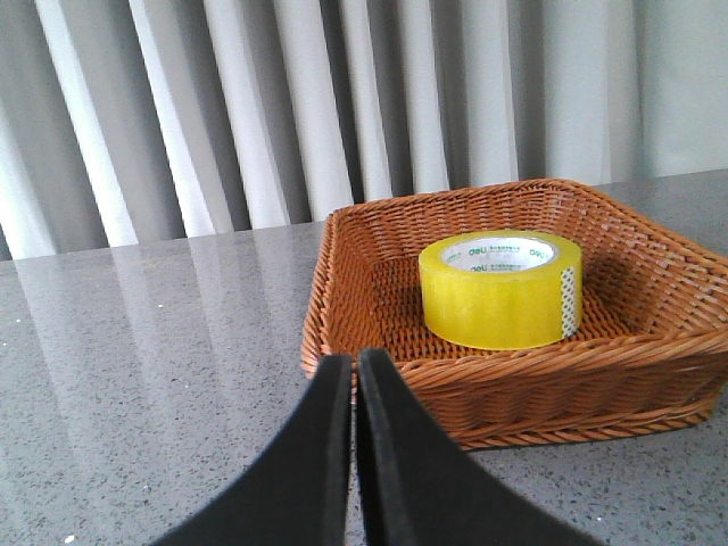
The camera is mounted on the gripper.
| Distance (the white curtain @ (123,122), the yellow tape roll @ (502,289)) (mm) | 600 |
